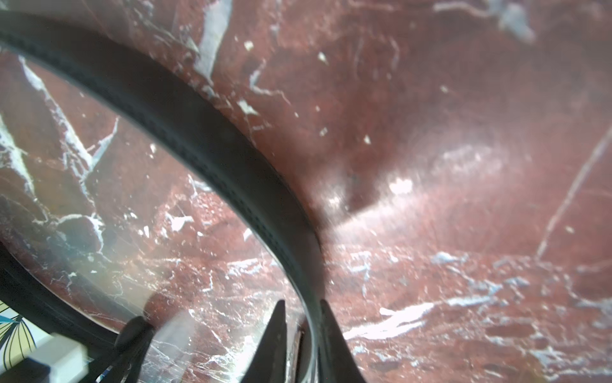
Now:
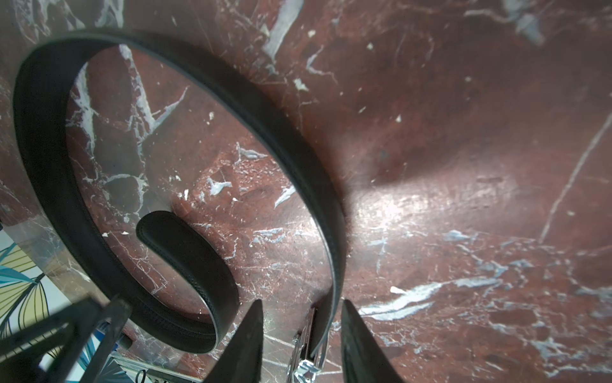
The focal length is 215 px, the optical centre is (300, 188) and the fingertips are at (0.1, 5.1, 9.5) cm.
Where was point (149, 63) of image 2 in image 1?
[66, 92]
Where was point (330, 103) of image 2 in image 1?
[285, 127]
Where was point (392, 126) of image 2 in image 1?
[360, 149]
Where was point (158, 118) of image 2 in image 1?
[94, 154]
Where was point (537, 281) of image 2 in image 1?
[534, 297]
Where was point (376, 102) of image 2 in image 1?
[338, 122]
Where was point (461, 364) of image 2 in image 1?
[460, 373]
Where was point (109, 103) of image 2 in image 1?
[35, 140]
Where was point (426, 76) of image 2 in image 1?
[394, 88]
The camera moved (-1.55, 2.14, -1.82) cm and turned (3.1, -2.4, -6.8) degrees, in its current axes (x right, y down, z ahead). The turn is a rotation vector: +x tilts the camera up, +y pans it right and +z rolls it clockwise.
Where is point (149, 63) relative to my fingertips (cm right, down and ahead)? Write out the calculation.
In image 1: (66, 92)
Lens distortion: small
Without the rotation = (66, 92) rotated by (-3.1, 2.4, 6.8) degrees = (101, 85)
Disparity in x = 101 - 149 = -48 px
Pixels from centre = 101 - 300 = -199 px
Depth = (focal length * move right - pixels from centre * move ahead) / disparity = (215 * (-1.55) - (-199) * (-1.82)) / (-48) = (-333.25 - 362.18) / (-48) = -695.43 / (-48) = 14.5 cm
Right of the camera: about -10.2 cm
Down from the camera: about -7.8 cm
Offset = (right, down, depth) - fingertips = (-10.2, -7.8, 14.5) - (0.1, 5.1, 9.5) = (-10.3, -12.9, 5.0) cm
Would the fingertips close on that exact spot? no
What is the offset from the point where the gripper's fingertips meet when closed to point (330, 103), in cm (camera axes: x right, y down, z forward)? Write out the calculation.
In image 1: (285, 127)
Lens distortion: small, but non-square pixels can throw off triangulation
Estimated depth: about 11.3 cm
Right of the camera: about 1.6 cm
Down from the camera: about -4.1 cm
Offset = (right, down, depth) - fingertips = (1.6, -4.1, 11.3) - (0.1, 5.1, 9.5) = (1.5, -9.2, 1.8) cm
Would the fingertips close on that exact spot? no
